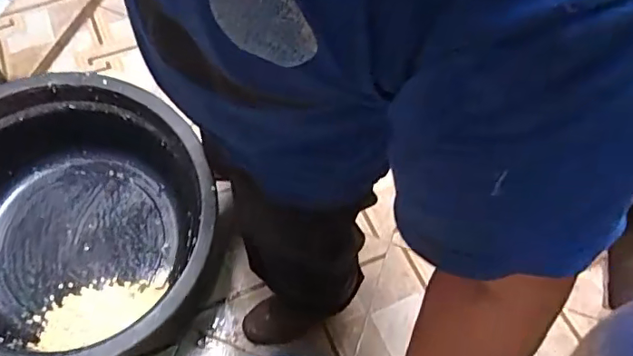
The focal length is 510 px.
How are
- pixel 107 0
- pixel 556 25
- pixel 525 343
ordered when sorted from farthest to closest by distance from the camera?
1. pixel 107 0
2. pixel 525 343
3. pixel 556 25

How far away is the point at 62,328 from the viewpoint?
115.8 cm

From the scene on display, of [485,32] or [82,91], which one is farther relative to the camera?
[82,91]

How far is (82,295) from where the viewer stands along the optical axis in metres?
1.211

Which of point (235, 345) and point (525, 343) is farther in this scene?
point (235, 345)

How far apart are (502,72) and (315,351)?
3.917 feet

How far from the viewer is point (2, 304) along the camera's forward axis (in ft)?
3.840

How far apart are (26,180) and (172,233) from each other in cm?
43.2

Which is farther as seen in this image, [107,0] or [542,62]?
[107,0]

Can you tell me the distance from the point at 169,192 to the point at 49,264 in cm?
35.2

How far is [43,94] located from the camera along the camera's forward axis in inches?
46.23

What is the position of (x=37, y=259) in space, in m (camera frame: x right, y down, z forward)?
(-0.709, 0.207, 1.230)

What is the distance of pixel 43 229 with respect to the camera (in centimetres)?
126.4

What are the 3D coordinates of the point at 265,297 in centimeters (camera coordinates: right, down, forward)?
(-13.4, 30.6, 130.3)

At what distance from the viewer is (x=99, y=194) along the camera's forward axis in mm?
1331

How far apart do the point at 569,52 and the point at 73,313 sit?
125.3 centimetres

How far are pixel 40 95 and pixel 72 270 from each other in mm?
441

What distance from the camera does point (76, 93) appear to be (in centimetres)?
119.3

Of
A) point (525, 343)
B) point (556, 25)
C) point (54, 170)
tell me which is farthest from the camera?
point (54, 170)

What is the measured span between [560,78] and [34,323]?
4.296 ft

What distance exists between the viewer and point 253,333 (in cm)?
121.5

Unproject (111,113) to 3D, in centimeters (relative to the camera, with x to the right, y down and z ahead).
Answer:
(-51.7, -16.4, 123.9)

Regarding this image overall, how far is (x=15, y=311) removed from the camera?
1172 millimetres
